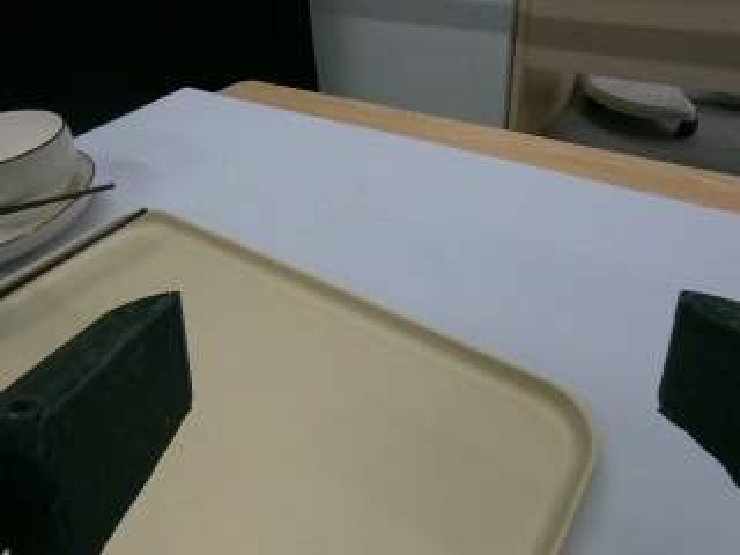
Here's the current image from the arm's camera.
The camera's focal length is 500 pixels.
<question>what depth is point (401, 311) at
[metres] Round it.</question>
<answer>about 0.31 m</answer>
<question>Camera distance of point (345, 391) in metres? Round it.</question>
<answer>about 0.26 m</answer>
<question>Work out how far point (287, 193) is from the camera's viewpoint. [metres] Round it.</question>
<answer>about 0.43 m</answer>
<question>With point (669, 294) as zero, what's the depth of point (195, 54) in metres? Round it.</question>
<answer>about 0.95 m</answer>
<question>Give me the range from the camera to point (361, 417). [metres] Round it.</question>
<answer>about 0.25 m</answer>
<question>What's the depth of point (694, 149) in this frame in metres? Round it.</question>
<answer>about 1.48 m</answer>
<question>What's the spatial distance between point (694, 149) and point (287, 193) in metres? Round it.</question>
<answer>about 1.52 m</answer>
